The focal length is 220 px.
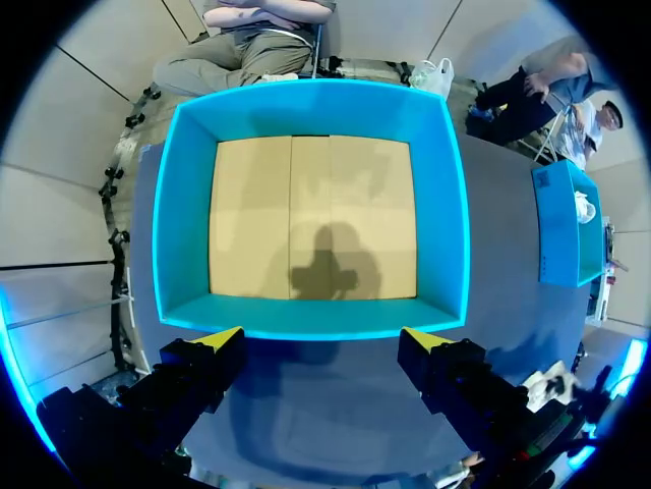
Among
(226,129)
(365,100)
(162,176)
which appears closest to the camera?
(162,176)

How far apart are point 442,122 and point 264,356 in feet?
1.506

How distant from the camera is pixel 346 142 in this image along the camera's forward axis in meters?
0.338

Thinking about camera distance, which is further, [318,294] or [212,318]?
[318,294]

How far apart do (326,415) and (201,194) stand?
477mm

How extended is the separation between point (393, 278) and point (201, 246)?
32.2 centimetres

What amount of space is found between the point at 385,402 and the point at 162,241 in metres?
0.476

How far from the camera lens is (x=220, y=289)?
33.7 centimetres

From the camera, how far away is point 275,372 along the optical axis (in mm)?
343

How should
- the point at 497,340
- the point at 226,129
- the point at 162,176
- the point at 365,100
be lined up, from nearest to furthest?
the point at 162,176 → the point at 365,100 → the point at 226,129 → the point at 497,340

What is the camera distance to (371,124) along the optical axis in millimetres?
297

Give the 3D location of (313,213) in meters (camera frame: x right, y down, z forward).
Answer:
(-0.016, -0.057, 0.339)

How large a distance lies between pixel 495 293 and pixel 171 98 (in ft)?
7.691

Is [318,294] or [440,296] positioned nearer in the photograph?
[440,296]

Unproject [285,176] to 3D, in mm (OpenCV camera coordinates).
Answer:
(-63, -120, 338)

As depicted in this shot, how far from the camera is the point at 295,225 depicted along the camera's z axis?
0.339 meters

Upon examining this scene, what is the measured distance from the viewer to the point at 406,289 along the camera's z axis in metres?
0.340

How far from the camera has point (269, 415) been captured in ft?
1.122

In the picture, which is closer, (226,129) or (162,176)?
(162,176)

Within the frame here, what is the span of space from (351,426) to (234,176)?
548 mm

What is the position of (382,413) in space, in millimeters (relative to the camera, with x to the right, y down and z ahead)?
(124, 344, 344)

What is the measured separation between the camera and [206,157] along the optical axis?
0.308 metres

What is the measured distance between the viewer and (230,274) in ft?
1.106
